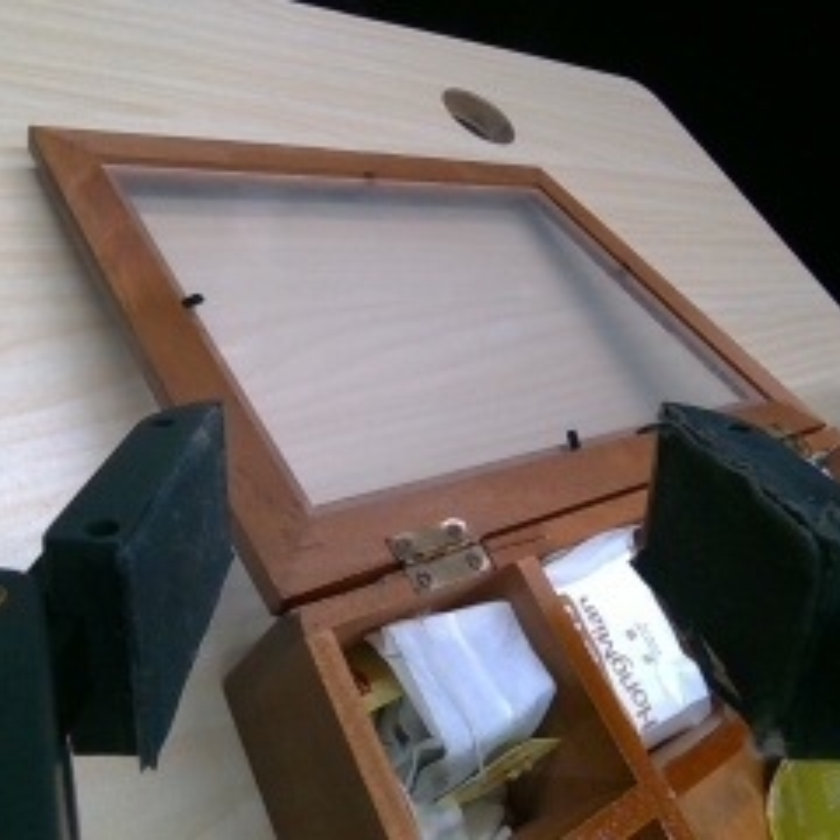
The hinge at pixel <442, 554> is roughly 1.5 cm across.
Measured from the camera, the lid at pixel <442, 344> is 31.0 cm away.
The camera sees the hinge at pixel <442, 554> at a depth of 18.2 cm.
